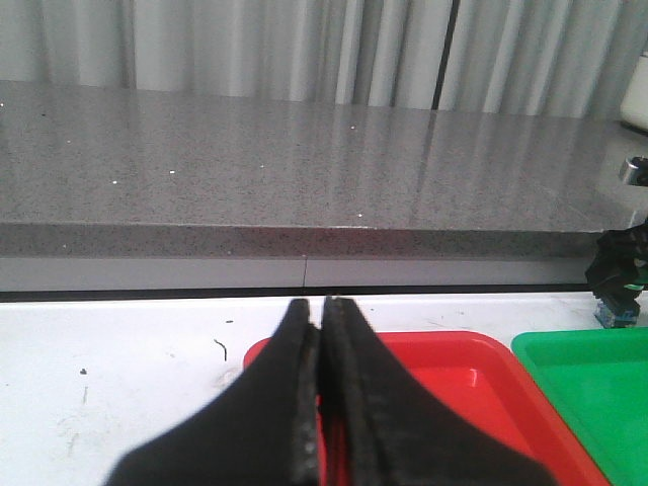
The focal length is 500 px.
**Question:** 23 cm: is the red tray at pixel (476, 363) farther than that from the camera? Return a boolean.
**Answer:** true

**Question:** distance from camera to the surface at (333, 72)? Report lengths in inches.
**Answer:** 42.6 in

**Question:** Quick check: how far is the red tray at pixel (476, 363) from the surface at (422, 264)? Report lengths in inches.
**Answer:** 5.9 in

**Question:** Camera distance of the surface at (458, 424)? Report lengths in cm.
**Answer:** 7.1 cm

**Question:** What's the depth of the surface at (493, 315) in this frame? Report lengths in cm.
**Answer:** 61.1 cm

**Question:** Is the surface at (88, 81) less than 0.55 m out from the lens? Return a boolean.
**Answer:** false

